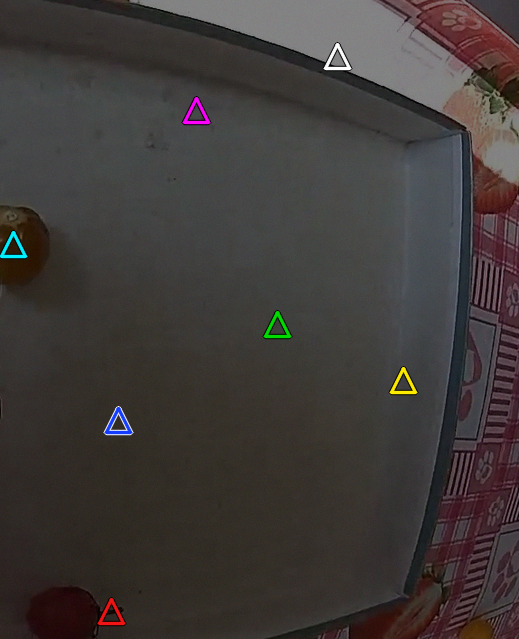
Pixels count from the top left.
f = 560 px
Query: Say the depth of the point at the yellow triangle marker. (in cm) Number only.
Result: 24.3
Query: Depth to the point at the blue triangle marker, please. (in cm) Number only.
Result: 17.9
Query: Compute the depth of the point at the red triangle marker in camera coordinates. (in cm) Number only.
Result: 18.0
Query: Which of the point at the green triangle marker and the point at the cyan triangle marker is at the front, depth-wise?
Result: point at the cyan triangle marker
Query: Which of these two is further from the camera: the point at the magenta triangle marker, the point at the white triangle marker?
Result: point at the white triangle marker
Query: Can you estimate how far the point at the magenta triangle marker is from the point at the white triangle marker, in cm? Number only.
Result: 7.7
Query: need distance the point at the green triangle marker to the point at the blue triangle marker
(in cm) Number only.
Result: 7.0
